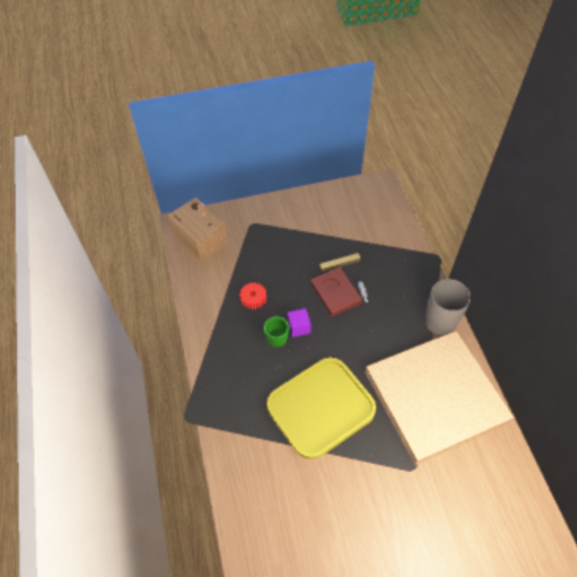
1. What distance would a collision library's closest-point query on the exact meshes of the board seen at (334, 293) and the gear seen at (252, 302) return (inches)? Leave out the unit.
3.8
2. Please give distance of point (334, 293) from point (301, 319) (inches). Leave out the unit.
4.0
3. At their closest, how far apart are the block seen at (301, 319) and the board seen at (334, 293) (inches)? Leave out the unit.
1.9
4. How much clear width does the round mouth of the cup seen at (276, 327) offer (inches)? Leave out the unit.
1.6
